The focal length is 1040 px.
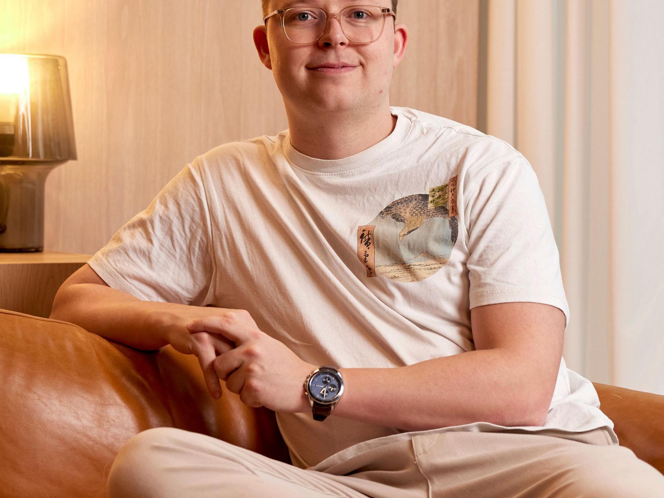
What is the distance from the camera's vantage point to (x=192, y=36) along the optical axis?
2.42 meters

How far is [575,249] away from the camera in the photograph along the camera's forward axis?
254cm

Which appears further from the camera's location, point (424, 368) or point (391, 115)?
point (391, 115)

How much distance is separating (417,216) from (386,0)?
372mm

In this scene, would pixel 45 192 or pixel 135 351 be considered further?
pixel 45 192

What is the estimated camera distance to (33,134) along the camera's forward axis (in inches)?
80.5

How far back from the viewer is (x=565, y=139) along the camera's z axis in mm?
2553

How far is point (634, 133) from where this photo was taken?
93.3 inches

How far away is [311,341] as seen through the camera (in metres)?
1.58

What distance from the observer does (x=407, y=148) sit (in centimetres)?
167

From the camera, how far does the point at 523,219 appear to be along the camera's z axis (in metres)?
1.56

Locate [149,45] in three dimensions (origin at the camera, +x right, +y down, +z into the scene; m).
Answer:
(-0.42, -0.47, 2.37)

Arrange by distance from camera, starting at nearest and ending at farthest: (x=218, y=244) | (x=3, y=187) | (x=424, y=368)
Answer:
(x=424, y=368) → (x=218, y=244) → (x=3, y=187)

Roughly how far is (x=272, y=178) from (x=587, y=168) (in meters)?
1.14

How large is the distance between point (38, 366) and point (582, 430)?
795 mm

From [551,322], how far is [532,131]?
1239 millimetres

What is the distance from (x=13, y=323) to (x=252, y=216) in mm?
405

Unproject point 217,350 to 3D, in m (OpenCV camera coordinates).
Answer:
(-0.16, 0.14, 1.46)

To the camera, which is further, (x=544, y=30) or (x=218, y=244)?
(x=544, y=30)

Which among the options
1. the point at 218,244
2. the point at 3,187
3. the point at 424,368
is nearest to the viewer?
the point at 424,368

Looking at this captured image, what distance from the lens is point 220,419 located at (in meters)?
1.64

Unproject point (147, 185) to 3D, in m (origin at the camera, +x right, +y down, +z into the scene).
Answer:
(-0.42, -0.15, 2.39)

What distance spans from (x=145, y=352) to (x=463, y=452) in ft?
1.81
